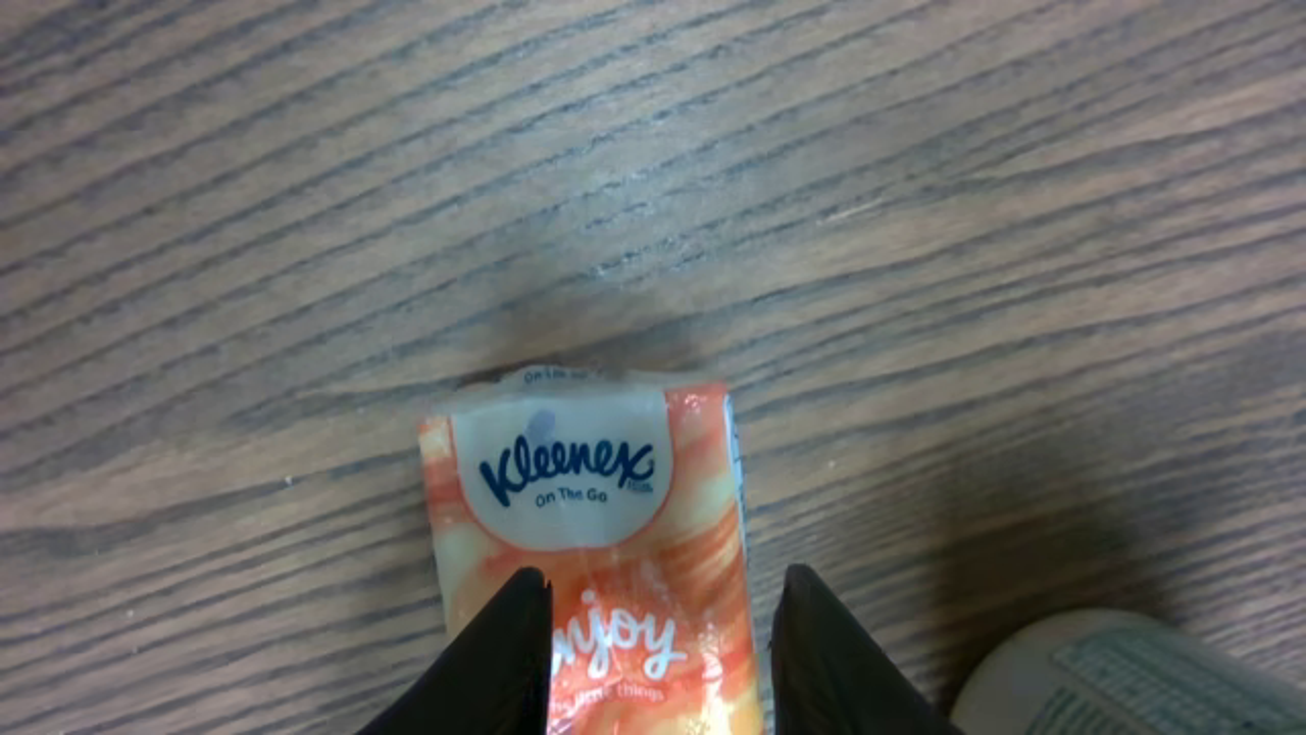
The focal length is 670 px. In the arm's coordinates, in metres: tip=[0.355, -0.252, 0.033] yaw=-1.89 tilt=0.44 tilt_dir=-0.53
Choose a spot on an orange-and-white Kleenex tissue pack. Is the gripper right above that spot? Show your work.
Orange-and-white Kleenex tissue pack: pixel (578, 458)
Spot straight below the gripper: (641, 576)
Offset right in the image: about -0.010 m
Offset up in the image: about 0.019 m
Image right, in the arm's axes = (cos(yaw), sin(yaw)) = (cos(-1.89), sin(-1.89)) = (-0.314, -0.949)
Image up, in the arm's axes = (-sin(yaw), cos(yaw)) = (0.949, -0.314)
Move = offset right * image right + offset up * image up = -0.010 * (-0.314, -0.949) + 0.019 * (0.949, -0.314) = (0.021, 0.004) m
Goal = tip + move = (0.355, -0.252) + (0.021, 0.004) = (0.376, -0.248) m
Length of the move = sqrt(0.021^2 + 0.004^2) = 0.021 m
Lined up (within 0.02 m)? 0.021 >= 0.02, so no
